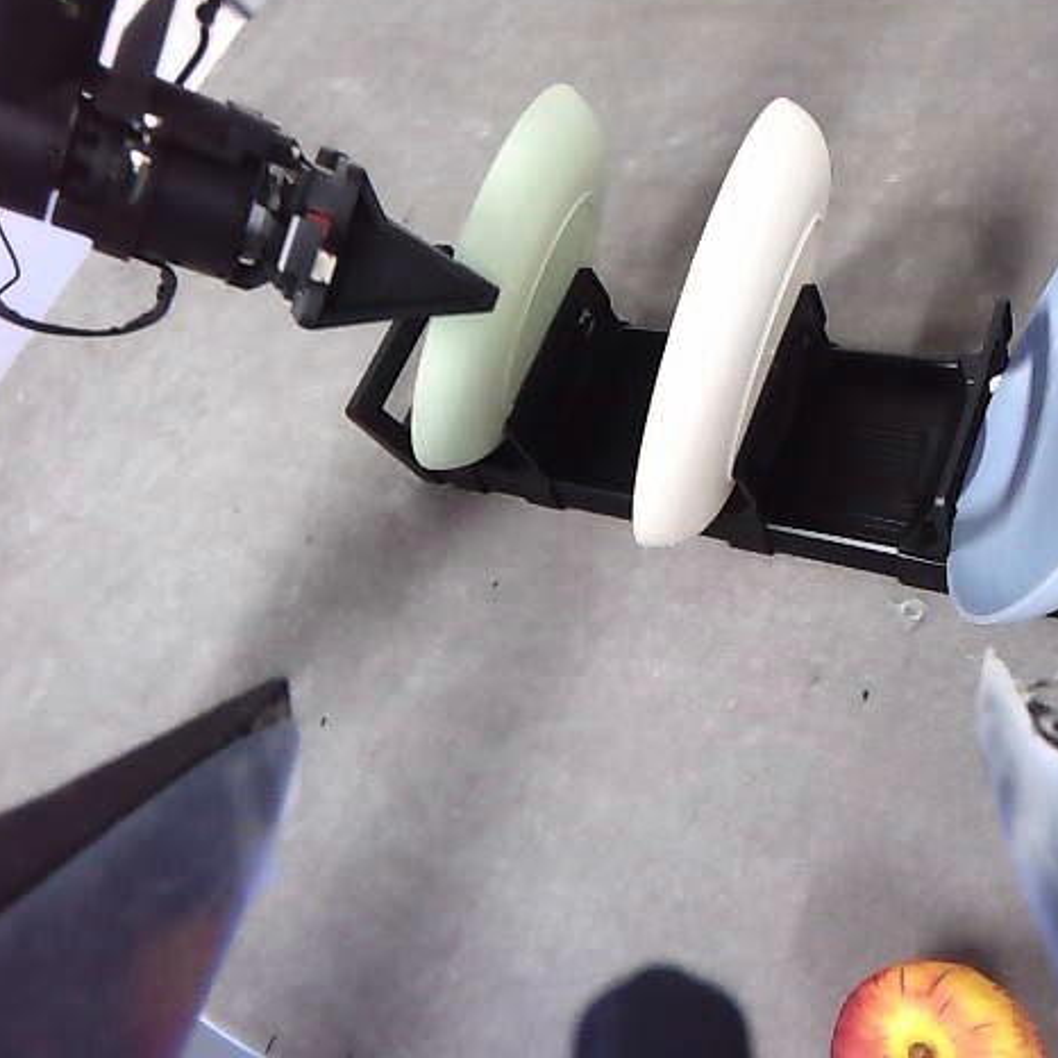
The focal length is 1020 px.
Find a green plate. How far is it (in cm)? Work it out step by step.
Pixel: (511, 266)
Endpoints: (418, 466), (590, 110)
Size in the image = √((590 − 418)² + (466 − 110)²) = 395 px
True size ≈ 18.5 cm
Depth = focal length × true size ÷ size in the image = 1020 × 18.5 ÷ 395 = 47.8 cm
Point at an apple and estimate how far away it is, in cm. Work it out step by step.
Pixel: (936, 1020)
Endpoints: (841, 1008), (1022, 1008)
Size in the image = 1022 − 841 = 181 px
True size ≈ 6.0 cm
Depth = focal length × true size ÷ size in the image = 1020 × 6.0 ÷ 181 = 33.8 cm
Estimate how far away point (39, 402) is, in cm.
82.5
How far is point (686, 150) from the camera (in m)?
0.674
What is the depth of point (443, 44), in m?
0.843
